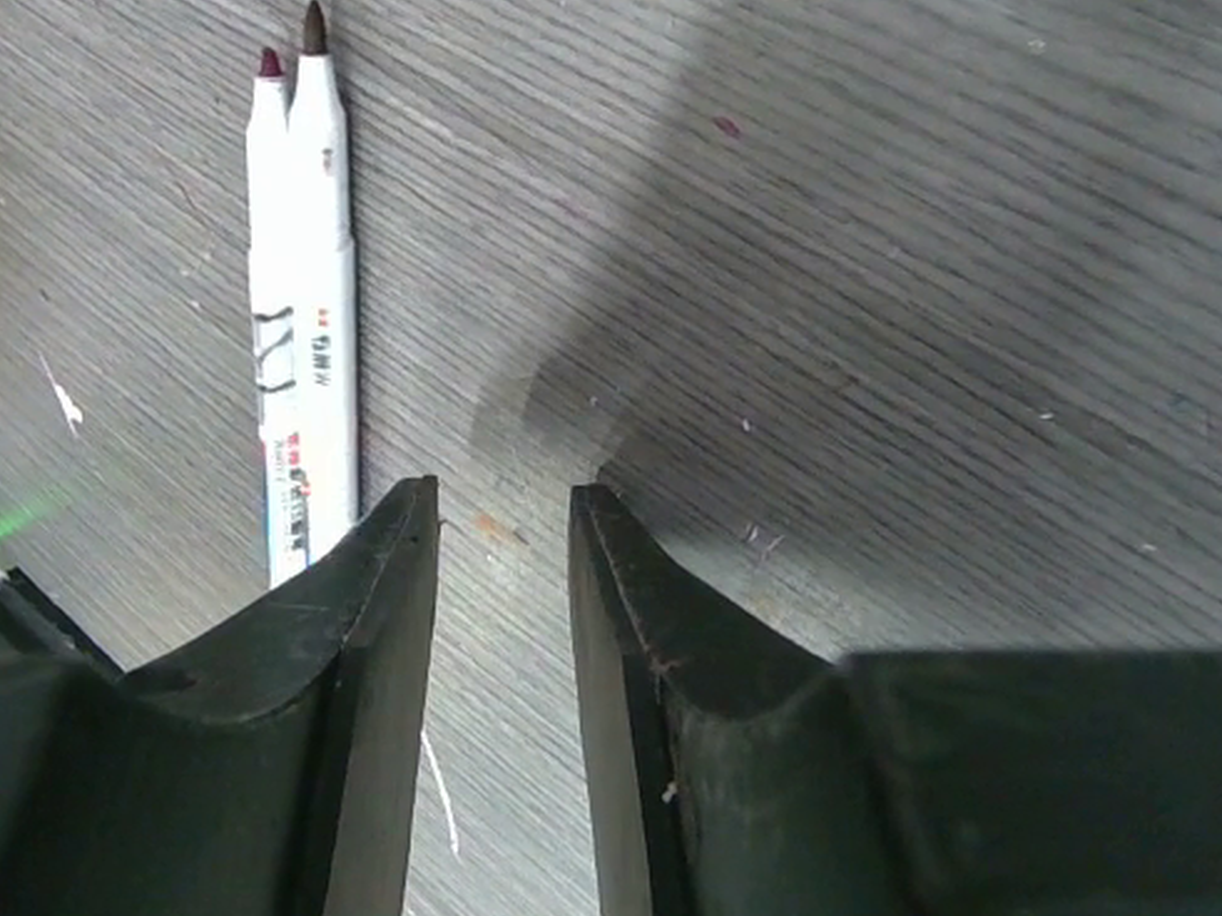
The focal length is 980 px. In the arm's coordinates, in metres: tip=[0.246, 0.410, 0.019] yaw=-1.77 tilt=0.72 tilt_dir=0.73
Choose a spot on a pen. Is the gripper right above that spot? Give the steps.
Pen: pixel (317, 125)
Spot straight below the gripper: (534, 479)
Offset right in the picture ≈ -0.034 m
Offset up in the picture ≈ 0.052 m
Picture right, in the arm's axes = (cos(yaw), sin(yaw)) = (cos(-1.77), sin(-1.77)) = (-0.198, -0.980)
Picture up, in the arm's axes = (-sin(yaw), cos(yaw)) = (0.980, -0.198)
Move = offset right × picture right + offset up × picture up = -0.034 × (-0.198, -0.980) + 0.052 × (0.980, -0.198) = (0.058, 0.023) m
Goal = tip + move = (0.246, 0.410) + (0.058, 0.023) = (0.304, 0.433) m
Length of the move = √(0.058² + 0.023²) = 0.062 m
Lined up (within 0.02 m)? 0.062 ≥ 0.02, so no
